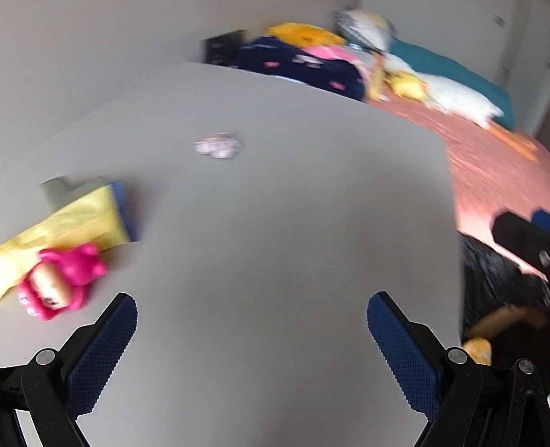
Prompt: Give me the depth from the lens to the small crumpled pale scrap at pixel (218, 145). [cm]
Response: 26.7 centimeters

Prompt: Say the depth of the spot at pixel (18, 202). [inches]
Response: 7.9 inches

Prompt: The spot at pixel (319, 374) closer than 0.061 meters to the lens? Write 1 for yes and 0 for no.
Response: 0

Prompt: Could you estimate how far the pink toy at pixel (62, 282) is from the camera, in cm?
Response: 13.3 centimeters

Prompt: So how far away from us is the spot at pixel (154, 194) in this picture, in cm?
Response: 22.9 centimeters

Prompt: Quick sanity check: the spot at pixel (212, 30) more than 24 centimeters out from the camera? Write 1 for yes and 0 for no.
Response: 1

